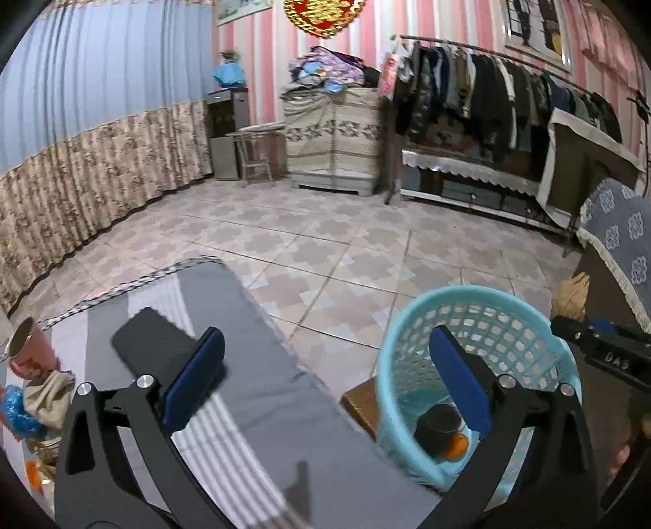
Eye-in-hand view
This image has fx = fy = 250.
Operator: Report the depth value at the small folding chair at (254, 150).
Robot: 231.0 cm
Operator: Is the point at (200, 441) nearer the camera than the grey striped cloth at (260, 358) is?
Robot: yep
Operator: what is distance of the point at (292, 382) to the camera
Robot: 21.1 cm
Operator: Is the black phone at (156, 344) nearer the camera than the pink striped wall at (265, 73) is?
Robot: yep
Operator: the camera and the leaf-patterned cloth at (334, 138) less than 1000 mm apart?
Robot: nope
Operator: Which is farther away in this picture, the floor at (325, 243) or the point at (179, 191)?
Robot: the point at (179, 191)
